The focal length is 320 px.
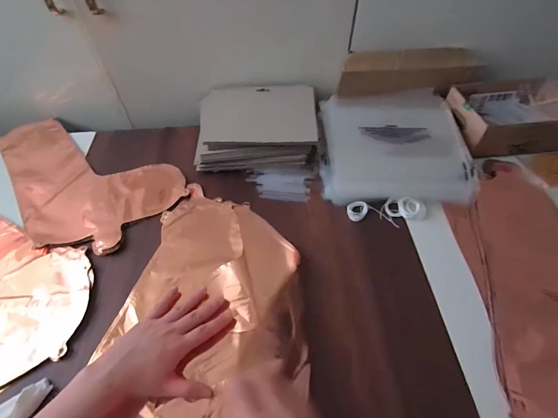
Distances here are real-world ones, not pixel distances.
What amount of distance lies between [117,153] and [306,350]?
0.506 metres

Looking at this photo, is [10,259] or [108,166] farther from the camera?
[108,166]

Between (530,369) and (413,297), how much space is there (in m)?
0.140

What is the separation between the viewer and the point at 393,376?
382 millimetres

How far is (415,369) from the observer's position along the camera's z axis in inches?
15.22

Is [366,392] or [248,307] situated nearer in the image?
[366,392]

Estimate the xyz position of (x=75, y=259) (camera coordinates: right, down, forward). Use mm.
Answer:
(-305, 76, 461)

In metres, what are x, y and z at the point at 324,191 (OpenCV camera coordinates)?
(0.075, -0.030, 0.544)

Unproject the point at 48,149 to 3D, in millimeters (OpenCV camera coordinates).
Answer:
(-460, -119, 611)

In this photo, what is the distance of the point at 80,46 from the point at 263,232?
2.096 feet

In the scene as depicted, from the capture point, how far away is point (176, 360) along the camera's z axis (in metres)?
0.370

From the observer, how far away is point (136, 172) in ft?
1.901

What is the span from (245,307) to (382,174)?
30.5 centimetres

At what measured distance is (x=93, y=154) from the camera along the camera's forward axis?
0.613m

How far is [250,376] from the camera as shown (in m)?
0.273

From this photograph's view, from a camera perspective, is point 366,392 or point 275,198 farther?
point 275,198

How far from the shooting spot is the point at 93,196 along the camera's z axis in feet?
1.764

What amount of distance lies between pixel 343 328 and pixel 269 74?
491 millimetres

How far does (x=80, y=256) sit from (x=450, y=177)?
0.578m

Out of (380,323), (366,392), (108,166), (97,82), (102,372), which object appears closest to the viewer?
(102,372)

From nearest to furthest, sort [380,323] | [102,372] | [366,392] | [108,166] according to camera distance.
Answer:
[102,372] < [366,392] < [380,323] < [108,166]

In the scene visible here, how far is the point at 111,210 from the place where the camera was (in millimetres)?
517

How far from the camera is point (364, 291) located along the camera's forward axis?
0.445 meters
